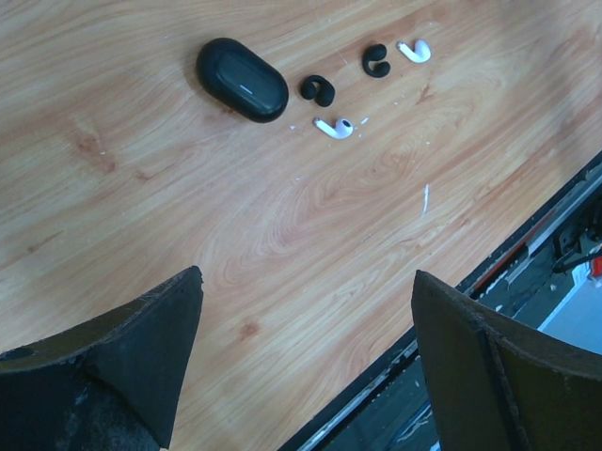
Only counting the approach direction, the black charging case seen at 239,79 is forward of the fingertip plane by 160 millimeters.
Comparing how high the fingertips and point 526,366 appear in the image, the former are higher.
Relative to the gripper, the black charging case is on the left.
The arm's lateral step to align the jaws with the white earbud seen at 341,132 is 27 millimeters right.
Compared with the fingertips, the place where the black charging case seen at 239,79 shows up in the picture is higher.
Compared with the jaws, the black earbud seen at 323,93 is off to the right.
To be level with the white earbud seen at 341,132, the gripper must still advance 184 millimeters.
